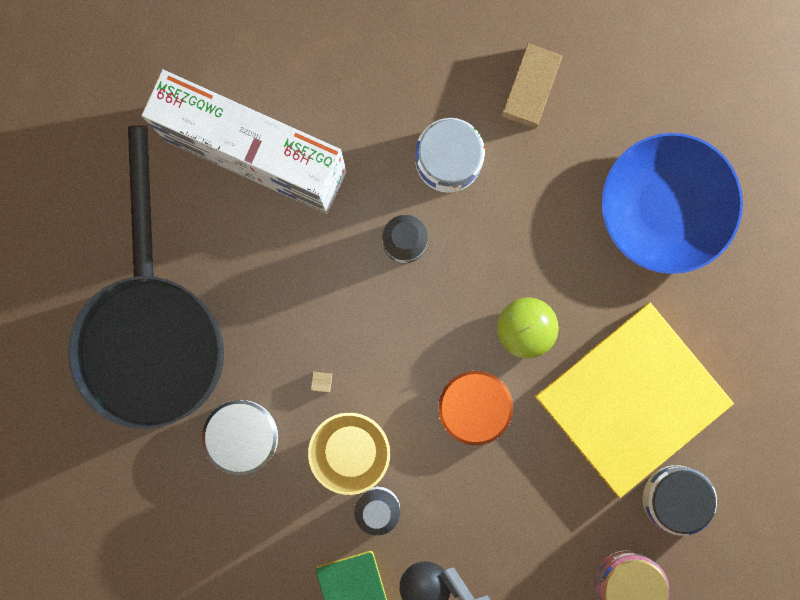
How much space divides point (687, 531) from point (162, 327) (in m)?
0.640

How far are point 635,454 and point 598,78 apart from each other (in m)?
0.435

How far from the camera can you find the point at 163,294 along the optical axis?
2934mm

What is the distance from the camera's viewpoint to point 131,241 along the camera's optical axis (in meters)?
2.941

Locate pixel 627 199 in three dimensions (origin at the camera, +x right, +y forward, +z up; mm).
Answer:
(261, 2934, 115)

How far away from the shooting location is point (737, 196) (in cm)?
290.1

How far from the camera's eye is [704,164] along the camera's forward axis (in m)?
2.924

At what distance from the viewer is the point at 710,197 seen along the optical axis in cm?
293.4

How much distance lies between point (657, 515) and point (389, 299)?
1.298 feet

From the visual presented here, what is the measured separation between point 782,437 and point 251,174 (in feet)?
2.231

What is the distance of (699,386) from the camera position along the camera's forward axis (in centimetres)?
290.2

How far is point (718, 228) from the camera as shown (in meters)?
2.921

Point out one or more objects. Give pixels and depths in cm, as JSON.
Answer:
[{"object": "cube", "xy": [321, 382], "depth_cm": 291.3}, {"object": "can", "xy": [239, 437], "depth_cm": 289.8}]

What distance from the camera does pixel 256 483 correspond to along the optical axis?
9.617 feet

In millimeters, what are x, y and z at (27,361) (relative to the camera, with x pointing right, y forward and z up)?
(-427, 2936, -71)
